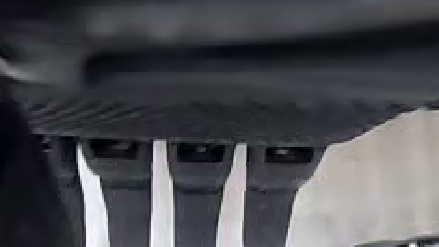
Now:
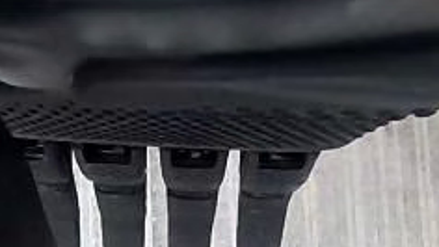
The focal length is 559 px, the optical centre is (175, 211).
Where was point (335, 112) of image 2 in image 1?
on the gripper
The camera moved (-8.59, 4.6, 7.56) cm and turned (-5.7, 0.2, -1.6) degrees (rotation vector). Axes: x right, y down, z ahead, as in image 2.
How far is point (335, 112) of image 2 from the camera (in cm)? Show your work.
Same point in image 1: it moves with the camera, so can't triangulate
Depth by eye: about 7.5 cm
